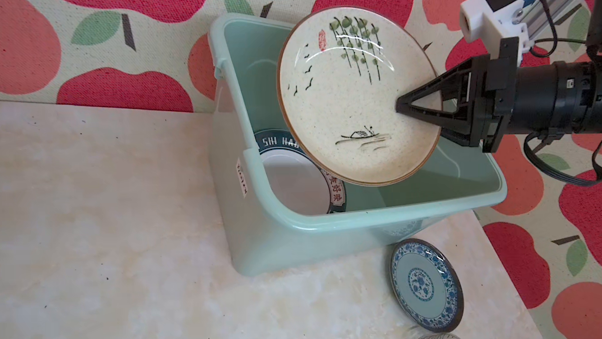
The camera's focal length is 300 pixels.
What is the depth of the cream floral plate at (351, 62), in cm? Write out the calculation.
Physical size ≈ 17.5 cm
Edge pixels: (352, 7), (363, 184)
Size in the image = √((363 - 352)² + (184 - 7)²) = 177 px
Distance = focal length · physical size / size in the image = 300 · 17.5 / 177 = 29.7 cm
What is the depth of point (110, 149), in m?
0.413
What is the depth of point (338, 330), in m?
0.422
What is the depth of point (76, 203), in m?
0.365
